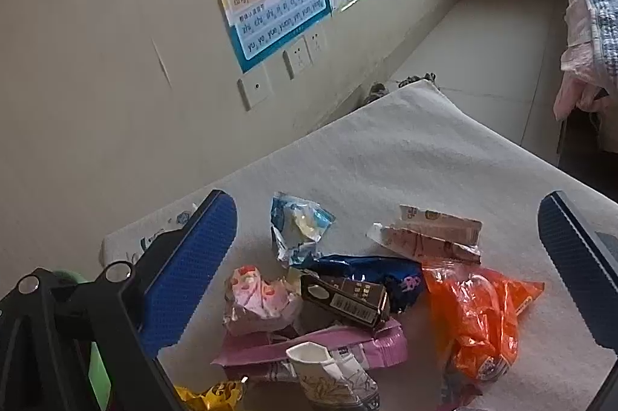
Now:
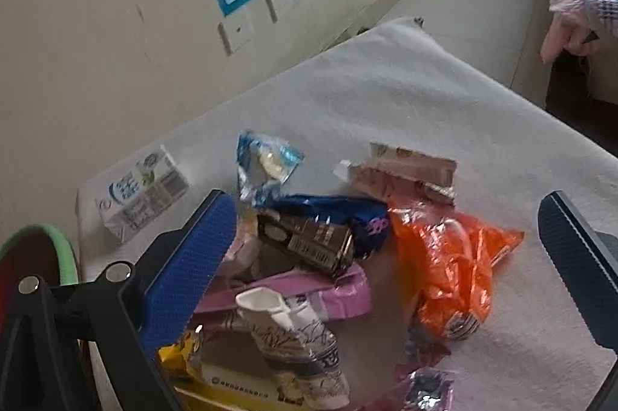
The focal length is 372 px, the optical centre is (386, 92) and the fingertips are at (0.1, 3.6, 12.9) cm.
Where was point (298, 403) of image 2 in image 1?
out of view
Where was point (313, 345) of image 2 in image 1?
[358, 392]
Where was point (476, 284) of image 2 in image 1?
[504, 332]
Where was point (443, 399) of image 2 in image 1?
out of view
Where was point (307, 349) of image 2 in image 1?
[354, 395]
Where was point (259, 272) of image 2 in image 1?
[301, 327]
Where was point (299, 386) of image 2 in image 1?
out of view
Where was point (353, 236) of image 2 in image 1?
[388, 293]
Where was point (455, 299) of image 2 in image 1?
[486, 346]
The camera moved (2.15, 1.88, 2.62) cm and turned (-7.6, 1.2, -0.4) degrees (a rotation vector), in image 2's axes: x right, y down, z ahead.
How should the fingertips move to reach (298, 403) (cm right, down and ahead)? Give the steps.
In image 1: out of view, so can't triangulate
Depth ≈ 18.0 cm
Right of the camera ≈ -6.0 cm
Down from the camera ≈ 21.1 cm
From the fingertips = (right, down, depth) − fingertips = (-6.0, 21.1, 18.0) − (0.1, 3.6, 12.9) = (-6.1, 17.5, 5.1) cm
Between the fingers? no
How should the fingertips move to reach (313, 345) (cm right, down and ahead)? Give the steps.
In image 1: (358, 392)
Lens distortion: too large to triangulate
Depth ≈ 18.8 cm
Right of the camera ≈ -4.5 cm
Down from the camera ≈ 15.7 cm
From the fingertips = (right, down, depth) − fingertips = (-4.5, 15.7, 18.8) − (0.1, 3.6, 12.9) = (-4.6, 12.1, 5.9) cm
Between the fingers? no
